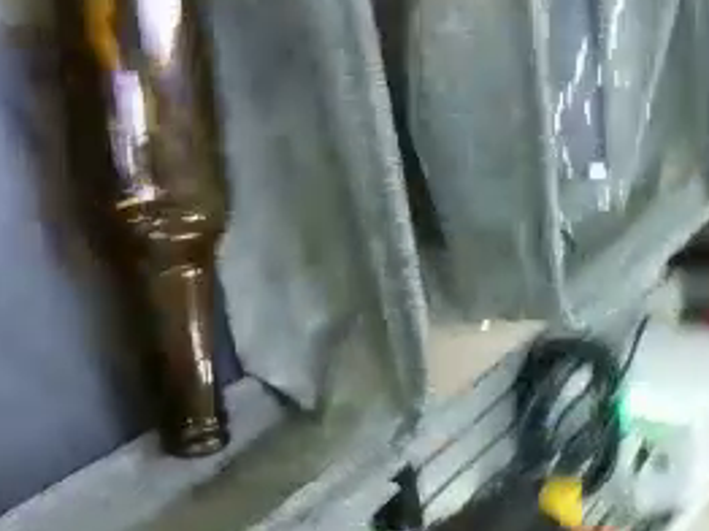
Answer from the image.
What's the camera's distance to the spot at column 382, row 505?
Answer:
0.698 meters
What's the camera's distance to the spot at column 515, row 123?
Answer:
0.408 meters
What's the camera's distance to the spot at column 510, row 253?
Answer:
0.430 meters
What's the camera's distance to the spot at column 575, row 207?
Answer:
0.603 meters
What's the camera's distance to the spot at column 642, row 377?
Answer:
0.957 meters
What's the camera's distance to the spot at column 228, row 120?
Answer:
0.389 meters
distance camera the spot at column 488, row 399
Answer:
0.818 meters
